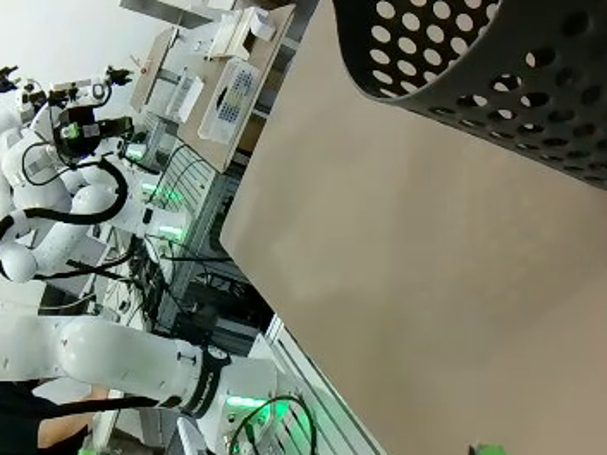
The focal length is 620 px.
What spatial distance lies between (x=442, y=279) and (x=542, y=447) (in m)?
0.200

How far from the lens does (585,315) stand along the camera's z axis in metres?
0.399

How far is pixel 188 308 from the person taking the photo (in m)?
2.332

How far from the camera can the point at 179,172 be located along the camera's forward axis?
249.0 cm

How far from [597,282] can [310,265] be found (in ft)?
1.490

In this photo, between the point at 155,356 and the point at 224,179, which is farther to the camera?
the point at 224,179

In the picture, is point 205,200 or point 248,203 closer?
point 248,203

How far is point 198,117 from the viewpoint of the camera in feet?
7.667

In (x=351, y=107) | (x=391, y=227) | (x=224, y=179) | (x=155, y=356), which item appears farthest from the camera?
(x=224, y=179)

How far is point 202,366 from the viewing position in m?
1.032

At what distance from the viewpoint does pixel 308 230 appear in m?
0.846

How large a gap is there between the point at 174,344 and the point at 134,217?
44.85 inches

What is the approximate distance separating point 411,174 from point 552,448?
355 mm

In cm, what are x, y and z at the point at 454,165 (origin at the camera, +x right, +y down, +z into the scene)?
(14.9, -6.2, 60.2)

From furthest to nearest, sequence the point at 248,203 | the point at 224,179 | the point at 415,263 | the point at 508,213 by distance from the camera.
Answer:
1. the point at 224,179
2. the point at 248,203
3. the point at 415,263
4. the point at 508,213

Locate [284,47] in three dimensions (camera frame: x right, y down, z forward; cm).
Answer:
(-6.1, -62.4, 209.4)

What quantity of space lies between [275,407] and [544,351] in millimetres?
700

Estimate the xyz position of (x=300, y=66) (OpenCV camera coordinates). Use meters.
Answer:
(-0.005, -0.299, 1.129)

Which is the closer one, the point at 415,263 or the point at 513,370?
the point at 513,370

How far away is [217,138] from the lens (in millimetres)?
2053

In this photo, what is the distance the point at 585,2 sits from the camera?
0.256 m

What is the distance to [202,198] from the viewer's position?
2.075m

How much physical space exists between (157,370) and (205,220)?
1.116 metres
